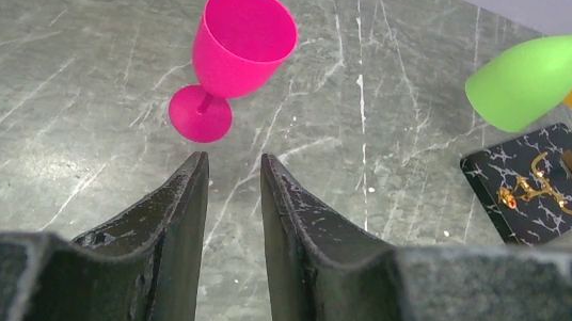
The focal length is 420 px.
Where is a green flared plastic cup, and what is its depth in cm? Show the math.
Pixel: (529, 79)
Endpoints: (511, 48), (551, 108)
Size in the image = sqrt((551 - 511)^2 + (108 - 48)^2) = 72 px
True size ≈ 7.4 cm
Depth = focal length * true size / size in the image = 420 * 7.4 / 72 = 43.2 cm
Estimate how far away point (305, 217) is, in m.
0.10
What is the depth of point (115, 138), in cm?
43.8
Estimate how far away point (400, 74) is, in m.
0.64
